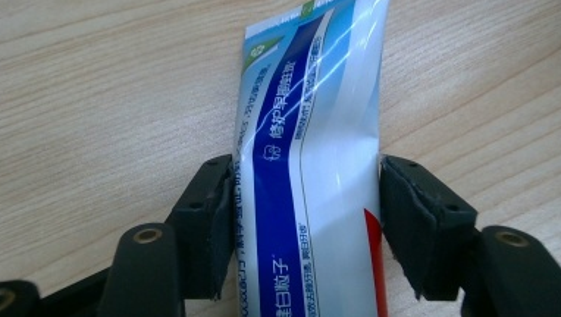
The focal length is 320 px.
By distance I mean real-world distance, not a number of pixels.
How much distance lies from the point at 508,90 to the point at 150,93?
140 millimetres

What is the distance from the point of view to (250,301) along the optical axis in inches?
3.13

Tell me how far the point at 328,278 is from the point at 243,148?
0.132 feet

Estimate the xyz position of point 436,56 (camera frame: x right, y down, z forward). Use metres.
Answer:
(0.062, -0.041, 0.127)

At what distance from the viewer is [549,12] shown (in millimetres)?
131

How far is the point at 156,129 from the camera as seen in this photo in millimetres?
121

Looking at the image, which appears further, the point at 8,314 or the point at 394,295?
the point at 394,295

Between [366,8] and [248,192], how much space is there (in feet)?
0.19

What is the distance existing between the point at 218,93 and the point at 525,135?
11.8 centimetres

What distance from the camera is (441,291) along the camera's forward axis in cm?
7.1

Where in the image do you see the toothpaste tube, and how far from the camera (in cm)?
[312,132], 9.1 cm

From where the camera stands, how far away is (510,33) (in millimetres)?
130

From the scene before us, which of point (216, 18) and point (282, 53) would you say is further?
point (216, 18)

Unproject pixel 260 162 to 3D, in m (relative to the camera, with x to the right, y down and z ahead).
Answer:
(-0.005, 0.001, 0.088)

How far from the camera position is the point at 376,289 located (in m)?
0.08

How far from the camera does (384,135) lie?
121mm

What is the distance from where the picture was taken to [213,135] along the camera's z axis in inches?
4.75
